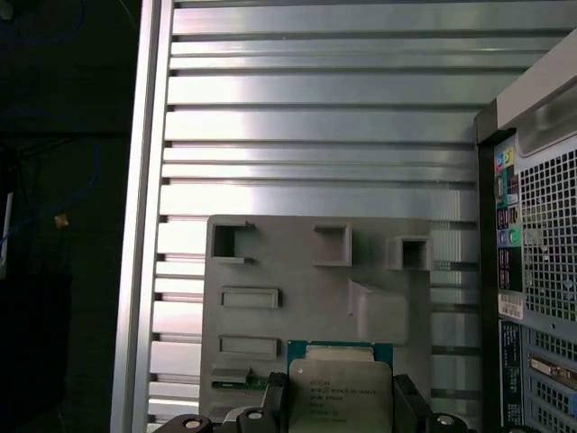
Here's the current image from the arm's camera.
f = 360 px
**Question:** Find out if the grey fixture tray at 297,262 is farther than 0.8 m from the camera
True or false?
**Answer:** false

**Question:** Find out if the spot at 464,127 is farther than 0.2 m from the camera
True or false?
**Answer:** true

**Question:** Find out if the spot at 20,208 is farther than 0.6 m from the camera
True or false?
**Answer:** true

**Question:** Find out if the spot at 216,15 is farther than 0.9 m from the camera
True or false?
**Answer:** false

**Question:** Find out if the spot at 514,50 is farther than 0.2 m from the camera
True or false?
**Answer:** true

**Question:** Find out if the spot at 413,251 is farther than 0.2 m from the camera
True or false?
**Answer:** true

